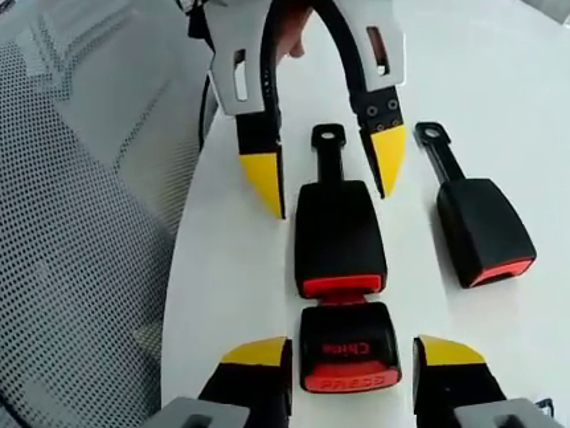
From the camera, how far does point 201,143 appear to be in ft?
0.893

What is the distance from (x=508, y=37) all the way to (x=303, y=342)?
708 mm

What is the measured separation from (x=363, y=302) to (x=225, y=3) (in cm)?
17.5

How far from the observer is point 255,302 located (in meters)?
0.172

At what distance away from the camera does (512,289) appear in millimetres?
139

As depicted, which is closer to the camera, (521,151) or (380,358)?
(380,358)

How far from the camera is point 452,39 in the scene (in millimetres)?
368

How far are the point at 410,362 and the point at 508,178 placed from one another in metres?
0.185

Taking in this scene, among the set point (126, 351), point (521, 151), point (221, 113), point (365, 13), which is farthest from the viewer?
point (221, 113)

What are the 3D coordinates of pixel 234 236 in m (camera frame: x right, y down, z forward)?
(-0.037, 0.016, 0.203)

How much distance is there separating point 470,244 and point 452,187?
0.158 feet

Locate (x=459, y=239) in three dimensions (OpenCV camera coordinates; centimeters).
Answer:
(10.6, 1.5, 14.7)

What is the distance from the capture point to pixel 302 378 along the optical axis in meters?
0.121

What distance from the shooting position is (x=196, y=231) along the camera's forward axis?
21.1 centimetres

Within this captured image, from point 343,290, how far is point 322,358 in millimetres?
42

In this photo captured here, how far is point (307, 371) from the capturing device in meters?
0.119

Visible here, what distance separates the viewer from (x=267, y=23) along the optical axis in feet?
0.395

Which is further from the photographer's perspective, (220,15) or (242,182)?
(242,182)

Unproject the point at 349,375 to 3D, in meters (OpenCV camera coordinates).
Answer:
(0.028, 0.077, 0.115)

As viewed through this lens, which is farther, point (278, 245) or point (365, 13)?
point (278, 245)

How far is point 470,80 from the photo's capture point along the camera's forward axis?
0.283 metres

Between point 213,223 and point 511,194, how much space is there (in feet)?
0.816

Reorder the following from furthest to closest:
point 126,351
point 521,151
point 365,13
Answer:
point 521,151 > point 126,351 > point 365,13
